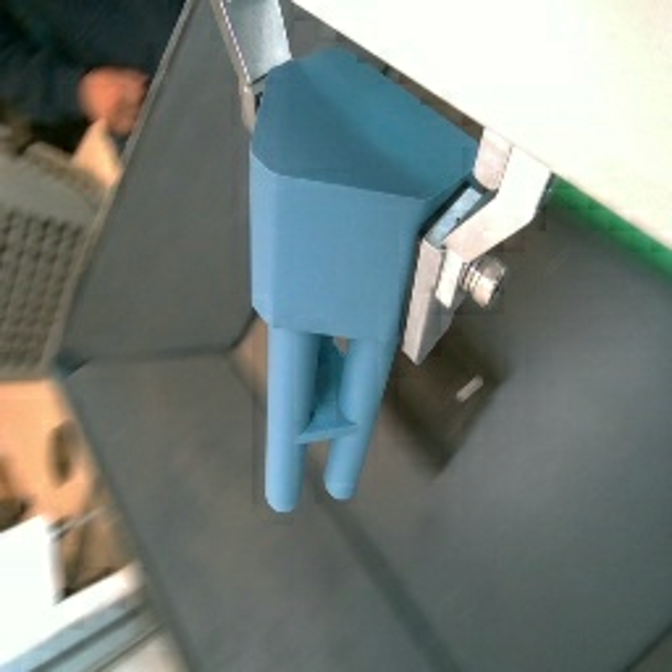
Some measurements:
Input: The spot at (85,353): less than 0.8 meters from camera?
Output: Yes
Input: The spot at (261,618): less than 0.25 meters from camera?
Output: No
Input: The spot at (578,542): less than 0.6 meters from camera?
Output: Yes
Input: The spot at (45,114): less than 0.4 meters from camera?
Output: No
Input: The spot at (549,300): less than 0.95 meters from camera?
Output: Yes
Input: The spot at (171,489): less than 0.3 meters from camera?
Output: No
